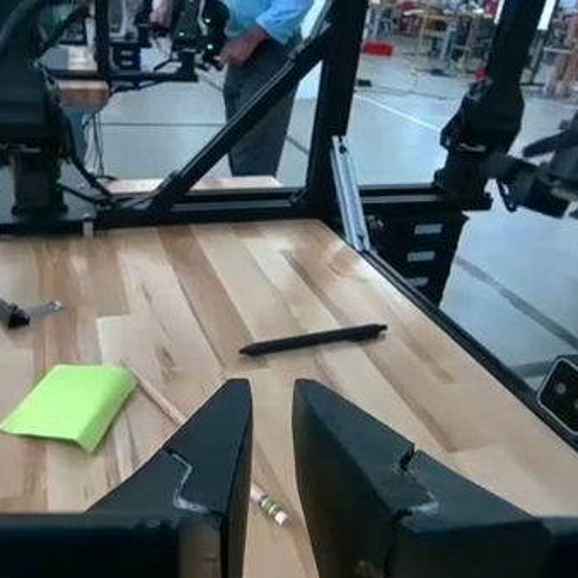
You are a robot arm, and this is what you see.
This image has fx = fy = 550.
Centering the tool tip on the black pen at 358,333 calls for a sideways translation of one hundred three millimetres right.
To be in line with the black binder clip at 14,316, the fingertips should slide two hundred two millimetres left.
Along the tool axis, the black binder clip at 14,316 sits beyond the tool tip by three hundred fifty-six millimetres.
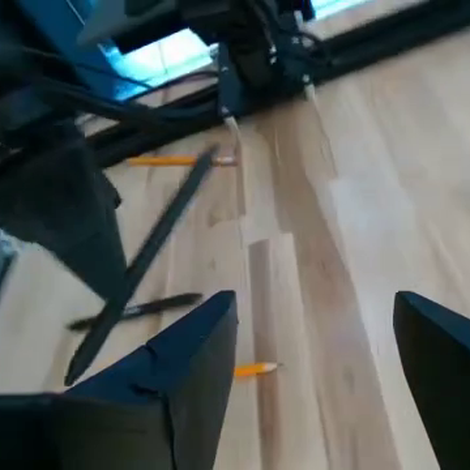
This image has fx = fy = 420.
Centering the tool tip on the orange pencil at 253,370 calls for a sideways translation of thirty-one millimetres left.
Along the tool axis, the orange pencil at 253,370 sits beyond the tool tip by one hundred sixty-five millimetres.
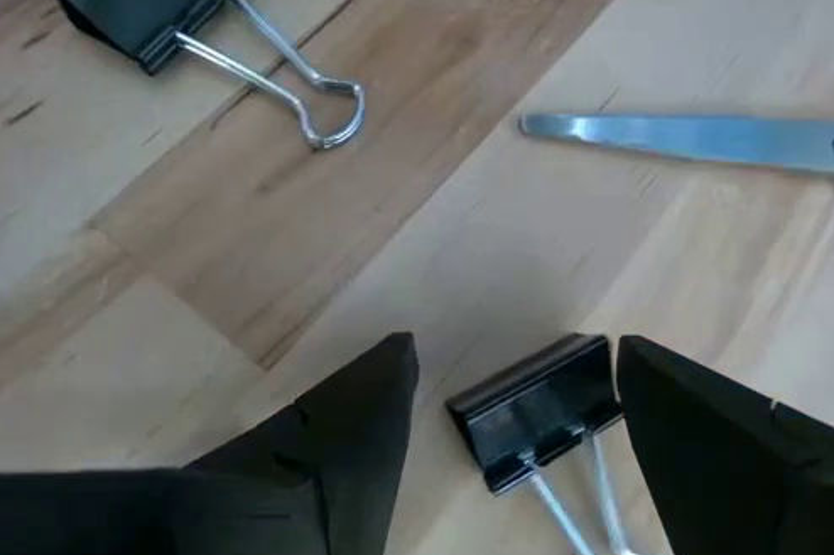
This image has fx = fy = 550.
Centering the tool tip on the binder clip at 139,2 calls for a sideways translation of seventy-two millimetres left.
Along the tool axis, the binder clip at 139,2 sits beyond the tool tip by fifteen millimetres.
